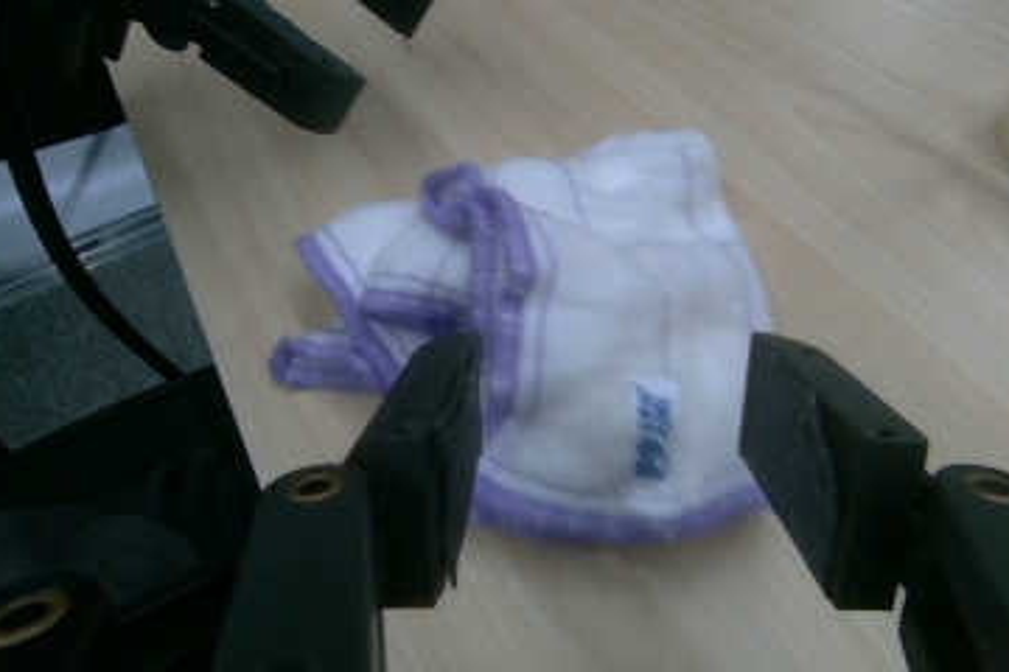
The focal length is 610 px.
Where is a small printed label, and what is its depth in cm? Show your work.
Position in the image: (654, 390)
Edges: (654, 379), (654, 477)
Apparent size = 477 - 379 = 98 px
True size: about 2.4 cm
Depth = focal length * true size / apparent size = 610 * 2.4 / 98 = 14.9 cm
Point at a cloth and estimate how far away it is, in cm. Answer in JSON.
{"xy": [575, 256], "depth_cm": 15.9}
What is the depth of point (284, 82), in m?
0.172
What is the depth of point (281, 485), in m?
0.067
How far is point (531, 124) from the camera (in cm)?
25.5
